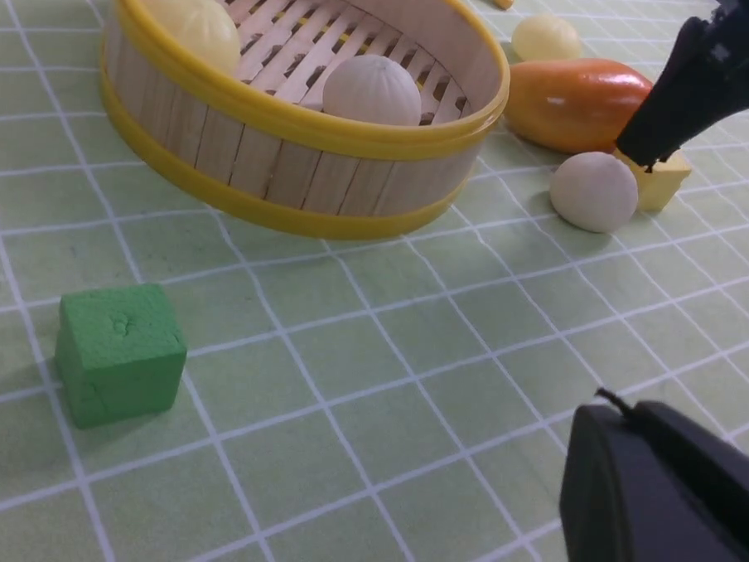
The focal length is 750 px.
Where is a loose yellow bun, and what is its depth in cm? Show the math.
Position in the image: (546, 37)
Endpoints: (511, 38), (578, 35)
Size in pixels = √((578 − 511)² + (38 − 35)²) = 67 px
Physical size ≈ 5.0 cm
Distance = focal length × physical size ÷ size in pixels = 750 × 5.0 ÷ 67 = 56.0 cm
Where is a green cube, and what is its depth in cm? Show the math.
Position in the image: (120, 354)
Endpoints: (106, 288), (135, 416)
Size in pixels = √((135 − 106)² + (416 − 288)²) = 131 px
Physical size ≈ 4.6 cm
Distance = focal length × physical size ÷ size in pixels = 750 × 4.6 ÷ 131 = 26.3 cm
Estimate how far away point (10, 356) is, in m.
0.271
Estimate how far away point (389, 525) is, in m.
0.271
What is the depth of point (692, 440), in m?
0.102
